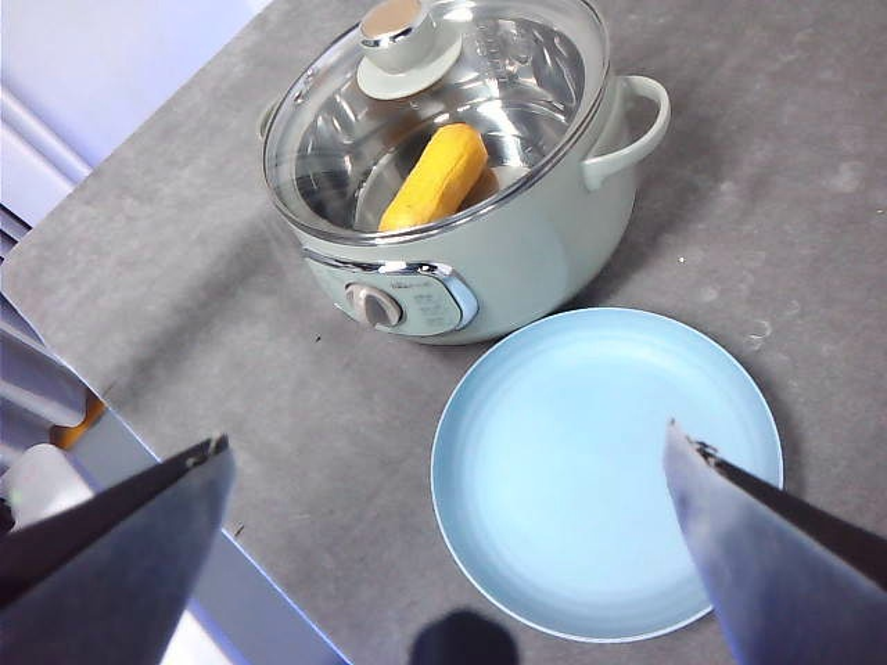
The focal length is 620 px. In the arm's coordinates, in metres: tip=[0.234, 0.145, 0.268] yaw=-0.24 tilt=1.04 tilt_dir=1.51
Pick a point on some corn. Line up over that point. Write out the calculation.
Corn: pixel (435, 176)
Spot straight below the gripper: (583, 649)
Offset right in the image ≈ -0.063 m
Offset up in the image ≈ 0.294 m
Image right, in the arm's axes = (cos(yaw), sin(yaw)) = (cos(-0.24), sin(-0.24)) = (0.971, -0.238)
Image up, in the arm's axes = (-sin(yaw), cos(yaw)) = (0.238, 0.971)
Move = offset right × image right + offset up × image up = -0.063 × (0.971, -0.238) + 0.294 × (0.238, 0.971) = (0.009, 0.300) m
Target = tip + move = (0.234, 0.145) + (0.009, 0.300) = (0.243, 0.445) m
Length of the move = √(0.009² + 0.300²) = 0.300 m
Lined up before the move (within 0.02 m)? 0.300 ≥ 0.02, so no
